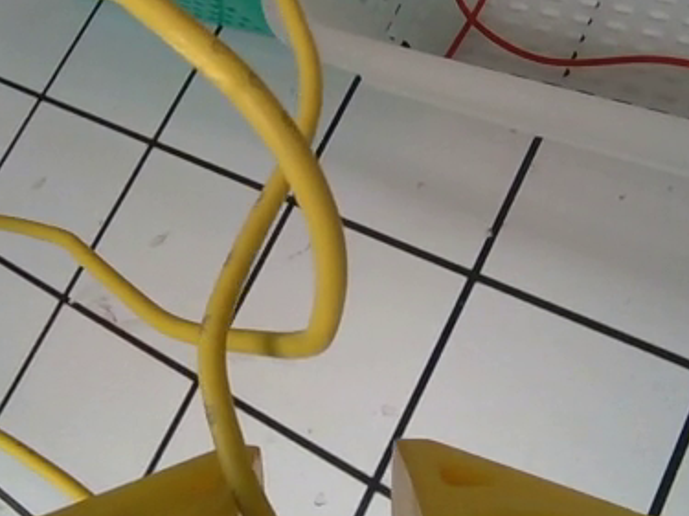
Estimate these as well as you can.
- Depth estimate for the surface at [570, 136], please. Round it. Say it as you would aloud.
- Twenty-three centimetres.
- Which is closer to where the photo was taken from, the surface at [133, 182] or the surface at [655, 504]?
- The surface at [655, 504].
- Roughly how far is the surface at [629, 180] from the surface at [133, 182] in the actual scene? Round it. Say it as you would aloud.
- Twenty-six centimetres.
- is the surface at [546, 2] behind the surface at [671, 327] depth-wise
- Yes.
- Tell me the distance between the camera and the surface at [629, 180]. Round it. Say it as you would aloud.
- Thirty-two centimetres.
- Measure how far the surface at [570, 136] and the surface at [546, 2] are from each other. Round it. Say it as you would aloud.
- Fifteen centimetres.
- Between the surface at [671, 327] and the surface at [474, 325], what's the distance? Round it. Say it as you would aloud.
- Eight centimetres.
